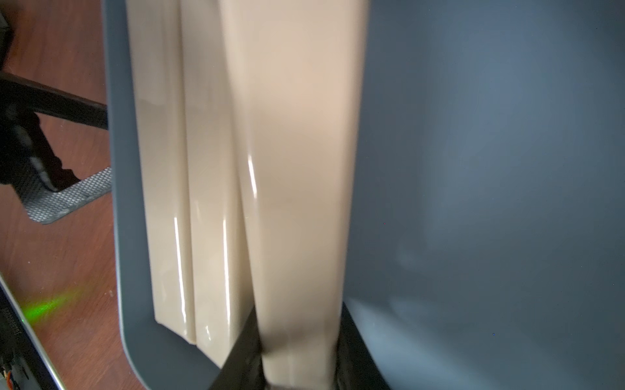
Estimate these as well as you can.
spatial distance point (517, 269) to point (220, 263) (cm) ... 11.1
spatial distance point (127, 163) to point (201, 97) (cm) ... 4.8
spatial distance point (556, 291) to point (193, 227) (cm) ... 13.7
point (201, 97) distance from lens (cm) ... 8.2
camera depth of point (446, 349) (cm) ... 9.2
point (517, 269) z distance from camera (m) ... 0.079
